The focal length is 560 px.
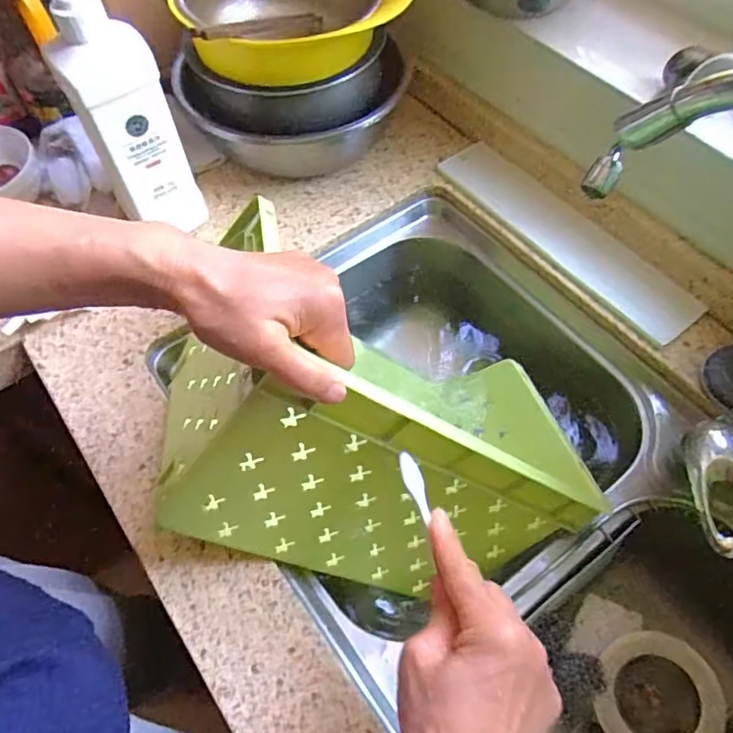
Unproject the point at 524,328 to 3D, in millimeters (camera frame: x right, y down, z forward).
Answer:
(197, -47, 700)

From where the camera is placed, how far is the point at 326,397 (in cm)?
32.1

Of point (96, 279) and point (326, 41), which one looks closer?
point (96, 279)

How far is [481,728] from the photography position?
26.3 centimetres

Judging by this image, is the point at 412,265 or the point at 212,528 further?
the point at 412,265

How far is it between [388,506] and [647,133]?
1.114ft

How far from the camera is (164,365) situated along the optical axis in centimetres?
59.8

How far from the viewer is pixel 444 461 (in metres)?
0.410

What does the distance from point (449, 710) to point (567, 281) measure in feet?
1.567

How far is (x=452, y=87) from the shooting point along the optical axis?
0.720 metres

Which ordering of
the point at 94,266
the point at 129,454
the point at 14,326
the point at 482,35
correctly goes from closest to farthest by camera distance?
the point at 94,266, the point at 129,454, the point at 14,326, the point at 482,35

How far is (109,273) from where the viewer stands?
0.956 ft

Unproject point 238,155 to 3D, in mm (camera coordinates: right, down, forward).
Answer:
(-150, -246, 653)

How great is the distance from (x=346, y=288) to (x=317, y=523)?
1.183ft

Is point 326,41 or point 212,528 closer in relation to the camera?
point 212,528

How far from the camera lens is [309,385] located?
30.9 cm

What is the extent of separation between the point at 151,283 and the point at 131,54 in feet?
1.089

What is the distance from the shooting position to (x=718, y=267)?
57.0cm

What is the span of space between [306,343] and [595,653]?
1.412ft

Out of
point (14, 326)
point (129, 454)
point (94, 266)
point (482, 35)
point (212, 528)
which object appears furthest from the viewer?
point (482, 35)

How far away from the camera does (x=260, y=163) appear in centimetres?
66.3

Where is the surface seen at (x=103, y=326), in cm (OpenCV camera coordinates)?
(-28.2, -4.2, 60.0)

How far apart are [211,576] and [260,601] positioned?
47 millimetres
